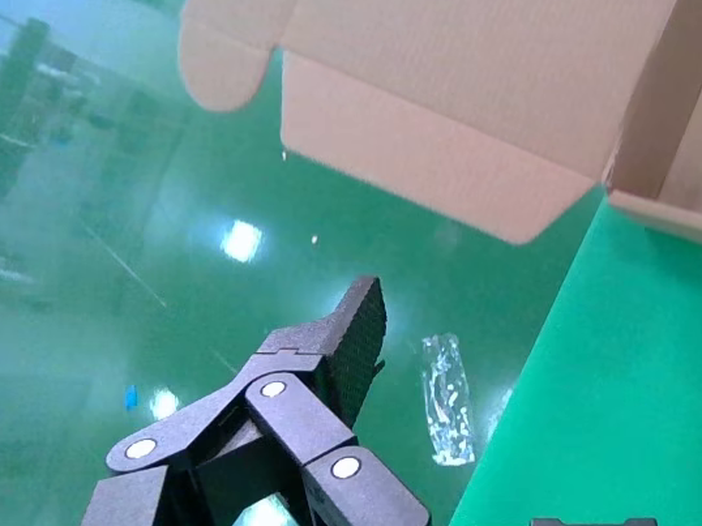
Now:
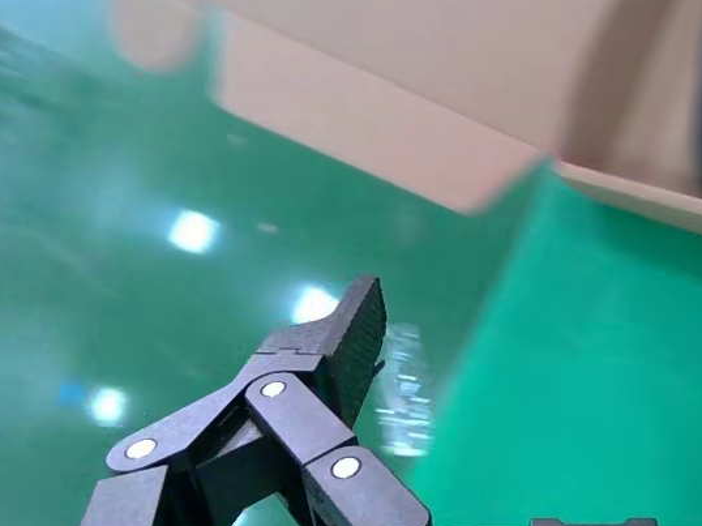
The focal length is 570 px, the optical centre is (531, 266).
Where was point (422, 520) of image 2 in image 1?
on the gripper
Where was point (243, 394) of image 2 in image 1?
on the gripper
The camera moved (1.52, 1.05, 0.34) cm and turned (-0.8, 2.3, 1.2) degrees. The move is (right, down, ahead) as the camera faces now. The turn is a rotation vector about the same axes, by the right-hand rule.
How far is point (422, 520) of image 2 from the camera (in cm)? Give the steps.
In image 1: it moves with the camera, so can't triangulate
Estimated depth ≈ 7.6 cm
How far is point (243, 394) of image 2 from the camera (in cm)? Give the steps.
In image 1: it moves with the camera, so can't triangulate
Estimated depth ≈ 10.6 cm
